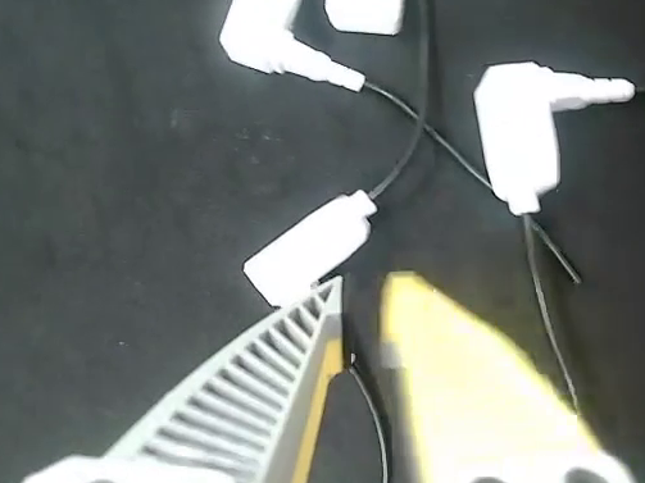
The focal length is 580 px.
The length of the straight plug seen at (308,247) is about 5.7 cm.
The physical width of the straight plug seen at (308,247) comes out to 2.3 cm.
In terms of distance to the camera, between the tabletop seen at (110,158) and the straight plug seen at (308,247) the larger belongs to the tabletop.
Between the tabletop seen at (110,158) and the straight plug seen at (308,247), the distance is 10.9 cm.
